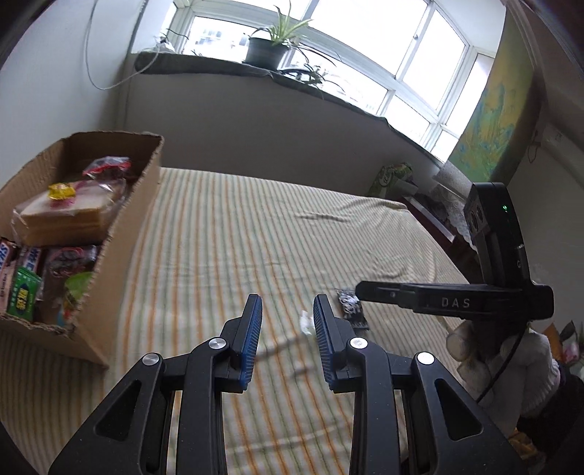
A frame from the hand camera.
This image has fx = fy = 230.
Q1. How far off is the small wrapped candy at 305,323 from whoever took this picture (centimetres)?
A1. 18.8 centimeters

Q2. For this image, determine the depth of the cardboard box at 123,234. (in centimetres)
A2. 13.4 centimeters

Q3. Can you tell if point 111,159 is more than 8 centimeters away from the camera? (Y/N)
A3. Y

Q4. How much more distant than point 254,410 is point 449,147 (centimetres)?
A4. 151.4 centimeters

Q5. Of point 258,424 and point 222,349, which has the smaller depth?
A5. point 222,349

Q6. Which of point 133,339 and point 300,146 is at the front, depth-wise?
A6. point 133,339

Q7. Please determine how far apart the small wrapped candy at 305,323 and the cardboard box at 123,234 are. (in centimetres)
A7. 16.6 centimeters

